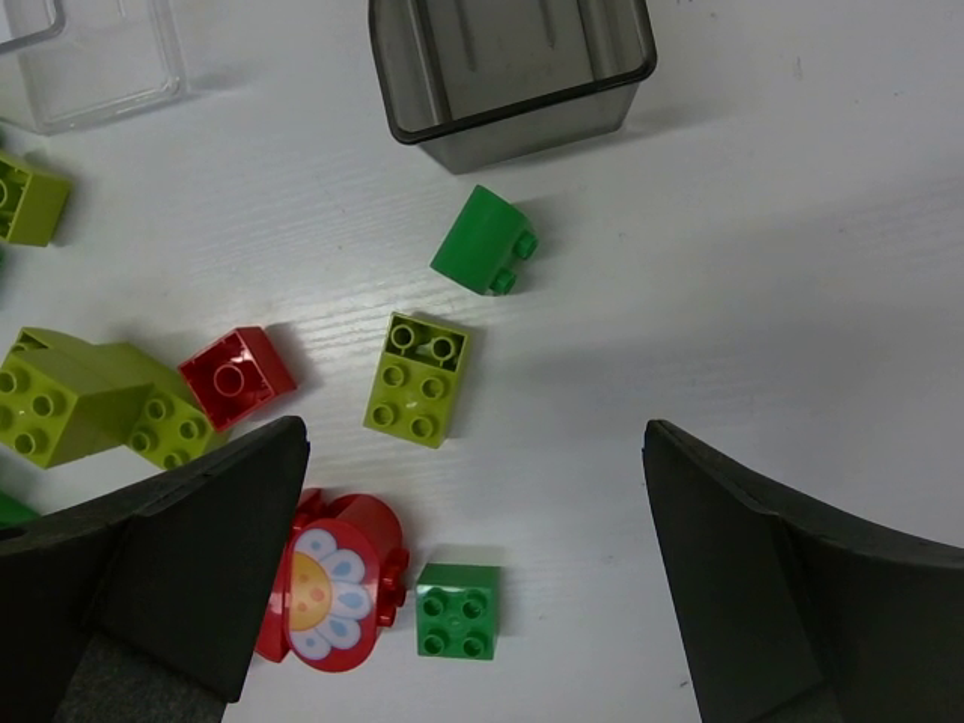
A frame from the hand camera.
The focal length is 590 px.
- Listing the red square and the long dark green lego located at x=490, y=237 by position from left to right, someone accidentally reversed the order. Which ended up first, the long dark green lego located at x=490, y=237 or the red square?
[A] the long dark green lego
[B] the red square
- [A]
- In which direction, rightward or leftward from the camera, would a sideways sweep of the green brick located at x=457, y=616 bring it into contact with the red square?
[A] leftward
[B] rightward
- [A]
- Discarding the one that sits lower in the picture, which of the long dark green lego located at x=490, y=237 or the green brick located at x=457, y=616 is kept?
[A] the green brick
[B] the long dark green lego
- [B]
